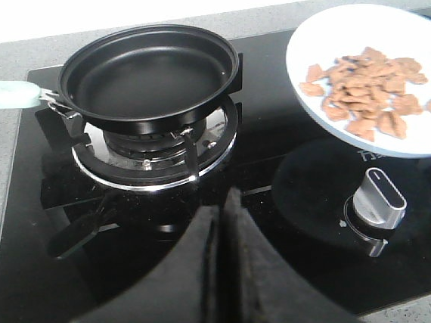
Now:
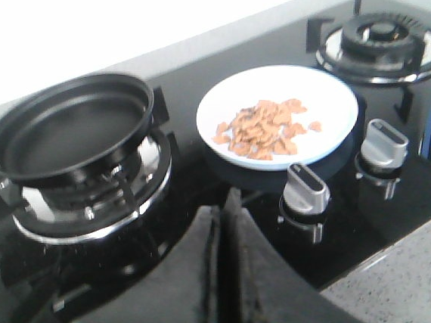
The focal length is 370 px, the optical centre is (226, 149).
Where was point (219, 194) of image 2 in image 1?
[280, 180]
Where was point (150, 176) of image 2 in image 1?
[213, 144]
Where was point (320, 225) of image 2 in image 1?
[385, 241]
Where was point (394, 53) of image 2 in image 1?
out of view
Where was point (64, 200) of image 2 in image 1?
[125, 145]
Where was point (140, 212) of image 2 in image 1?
[198, 178]
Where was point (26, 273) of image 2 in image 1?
[75, 208]
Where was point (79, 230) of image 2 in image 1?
[133, 180]
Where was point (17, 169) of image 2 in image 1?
[87, 105]
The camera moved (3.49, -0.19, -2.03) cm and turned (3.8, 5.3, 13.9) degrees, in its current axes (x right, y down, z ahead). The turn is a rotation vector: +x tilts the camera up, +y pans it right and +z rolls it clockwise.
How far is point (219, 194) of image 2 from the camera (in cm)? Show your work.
In image 1: (280, 180)
Lens distortion: small
Corrected for the turn = (280, 180) rotated by (-3.8, -5.3, -13.9) degrees = (255, 194)
Disparity in x = 255 - 219 = 36 px
Pixels from centre = 255 - 226 = 29 px
Depth = (focal length * move right - pixels from centre * move ahead) / disparity = (370 * 3.49 - 29 * (-2.03)) / 36 = (1291.3 - (-58.87)) / 36 = 1350.17 / 36 = 37.5 cm
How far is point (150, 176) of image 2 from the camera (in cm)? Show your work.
In image 1: (213, 144)
Lens distortion: small
Corrected for the turn = (213, 144) rotated by (-3.8, -5.3, -13.9) degrees = (181, 176)
Disparity in x = 181 - 150 = 31 px
Pixels from centre = 181 - 226 = -45 px
Depth = (focal length * move right - pixels from centre * move ahead) / disparity = (370 * 3.49 - (-45) * (-2.03)) / 31 = (1291.3 - 91.35) / 31 = 1199.95 / 31 = 38.7 cm
